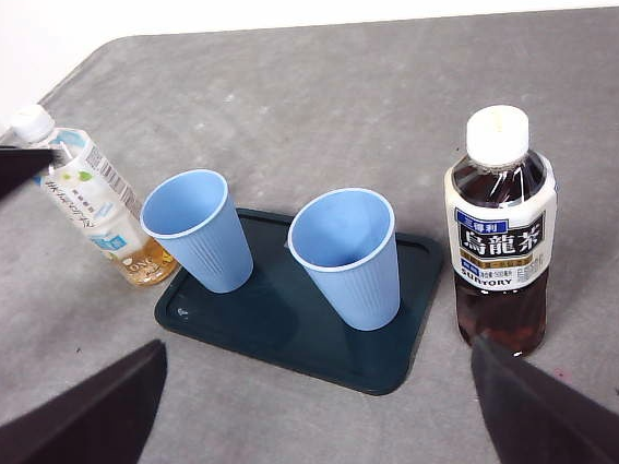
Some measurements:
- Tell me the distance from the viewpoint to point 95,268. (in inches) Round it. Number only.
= 23
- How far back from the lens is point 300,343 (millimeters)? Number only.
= 436
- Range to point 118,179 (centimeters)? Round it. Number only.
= 47
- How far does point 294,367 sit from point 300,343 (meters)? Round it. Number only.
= 0.02
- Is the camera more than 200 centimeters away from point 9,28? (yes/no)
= no
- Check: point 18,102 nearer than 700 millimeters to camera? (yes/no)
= no
